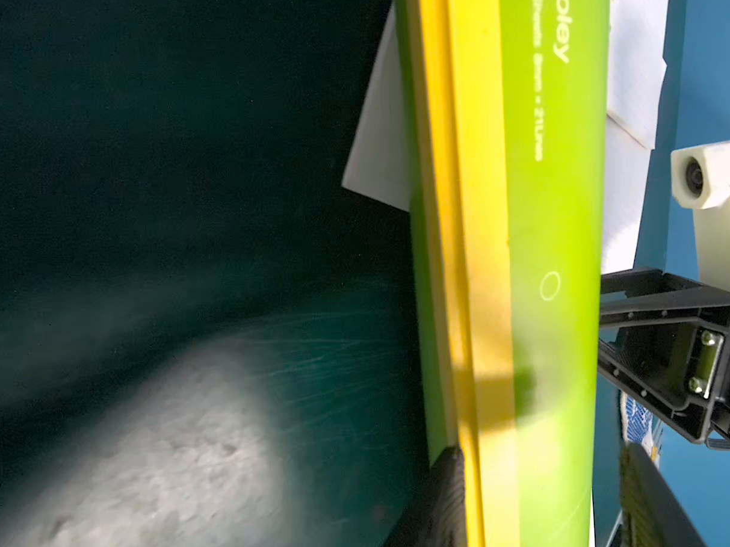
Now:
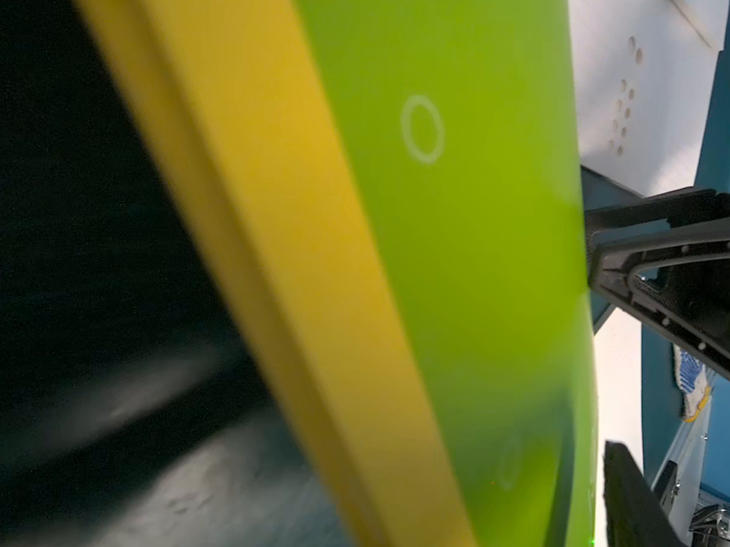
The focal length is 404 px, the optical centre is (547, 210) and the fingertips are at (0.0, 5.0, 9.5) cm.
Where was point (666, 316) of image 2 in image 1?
[616, 368]
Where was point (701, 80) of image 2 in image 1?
[637, 172]
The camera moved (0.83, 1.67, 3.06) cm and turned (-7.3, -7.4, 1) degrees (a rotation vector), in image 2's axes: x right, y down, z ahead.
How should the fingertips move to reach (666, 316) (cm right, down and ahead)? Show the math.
In image 1: (616, 368)
Lens distortion: small, but non-square pixels can throw off triangulation
Depth by eye ~ 16.0 cm
Right of the camera ~ 4.7 cm
Down from the camera ~ 3.9 cm
From the fingertips = (right, down, depth) - fingertips = (4.7, 3.9, 16.0) - (0.0, 5.0, 9.5) = (4.7, -1.1, 6.5) cm
Would the fingertips close on that exact spot? no
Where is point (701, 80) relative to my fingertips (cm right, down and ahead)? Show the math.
In image 1: (637, 172)
Lens distortion: small, but non-square pixels can throw off triangulation
Depth by eye ~ 29.5 cm
Right of the camera ~ 11.3 cm
Down from the camera ~ -8.9 cm
From the fingertips = (right, down, depth) - fingertips = (11.3, -8.9, 29.5) - (0.0, 5.0, 9.5) = (11.3, -13.9, 20.0) cm
Would the fingertips close on that exact spot? no
